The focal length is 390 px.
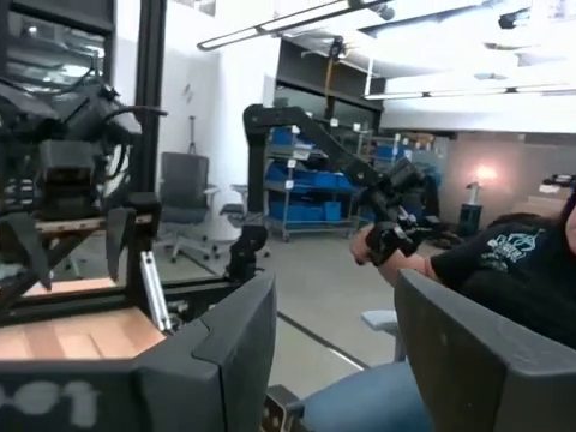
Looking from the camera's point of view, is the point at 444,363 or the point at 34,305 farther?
the point at 34,305

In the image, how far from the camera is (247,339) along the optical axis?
2.78 inches

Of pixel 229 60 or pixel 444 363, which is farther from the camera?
pixel 229 60

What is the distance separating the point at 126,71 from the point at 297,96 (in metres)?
2.188

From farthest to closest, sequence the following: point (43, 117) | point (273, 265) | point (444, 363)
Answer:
1. point (273, 265)
2. point (43, 117)
3. point (444, 363)

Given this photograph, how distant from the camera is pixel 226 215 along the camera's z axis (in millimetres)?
4255

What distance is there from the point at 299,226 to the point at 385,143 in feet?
6.180

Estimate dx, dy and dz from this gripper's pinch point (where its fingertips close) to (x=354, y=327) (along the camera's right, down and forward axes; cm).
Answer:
(48.2, 80.4, 275.0)

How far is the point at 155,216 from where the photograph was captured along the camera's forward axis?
1.553 ft

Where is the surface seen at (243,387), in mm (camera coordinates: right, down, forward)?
(-8, 30, 69)

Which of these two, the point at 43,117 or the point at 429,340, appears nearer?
the point at 429,340

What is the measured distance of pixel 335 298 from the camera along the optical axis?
339.6cm

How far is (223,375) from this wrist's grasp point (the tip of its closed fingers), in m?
0.056

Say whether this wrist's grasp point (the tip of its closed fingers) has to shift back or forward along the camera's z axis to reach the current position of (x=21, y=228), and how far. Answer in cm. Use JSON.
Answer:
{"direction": "forward", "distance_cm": 27.1}

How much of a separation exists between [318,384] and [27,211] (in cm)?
196.1

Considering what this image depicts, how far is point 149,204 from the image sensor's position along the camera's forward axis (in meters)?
0.457

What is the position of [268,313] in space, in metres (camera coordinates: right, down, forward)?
(-0.004, 0.022, 0.088)

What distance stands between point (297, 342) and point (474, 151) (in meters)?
3.964

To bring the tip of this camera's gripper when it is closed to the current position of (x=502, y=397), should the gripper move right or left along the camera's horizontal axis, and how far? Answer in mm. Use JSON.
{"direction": "right", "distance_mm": 19}

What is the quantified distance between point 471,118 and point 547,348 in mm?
5757

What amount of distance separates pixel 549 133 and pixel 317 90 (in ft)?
9.907

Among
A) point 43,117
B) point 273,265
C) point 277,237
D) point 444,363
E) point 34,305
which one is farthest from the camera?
point 277,237

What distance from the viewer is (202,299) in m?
0.828

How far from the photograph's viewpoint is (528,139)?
4.766m

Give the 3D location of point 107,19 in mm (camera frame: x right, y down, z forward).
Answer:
(-1955, -2129, 4280)

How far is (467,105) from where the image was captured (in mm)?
5143

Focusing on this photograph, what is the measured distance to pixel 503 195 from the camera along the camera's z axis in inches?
192.95
